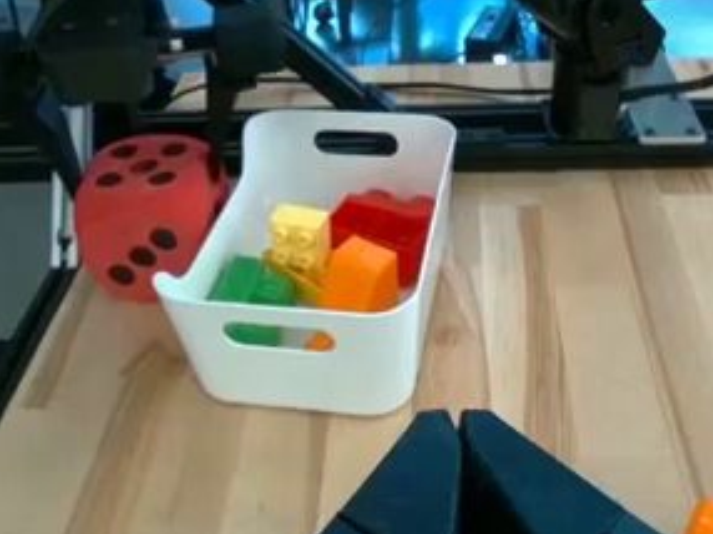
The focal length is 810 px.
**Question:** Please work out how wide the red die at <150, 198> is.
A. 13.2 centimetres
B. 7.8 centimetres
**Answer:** B. 7.8 centimetres

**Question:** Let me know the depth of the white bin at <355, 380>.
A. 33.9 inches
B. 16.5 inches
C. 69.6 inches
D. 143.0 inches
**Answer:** B. 16.5 inches

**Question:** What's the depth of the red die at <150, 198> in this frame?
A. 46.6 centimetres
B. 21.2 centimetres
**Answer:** A. 46.6 centimetres

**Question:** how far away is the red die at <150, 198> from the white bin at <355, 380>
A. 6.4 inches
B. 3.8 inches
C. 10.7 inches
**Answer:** A. 6.4 inches

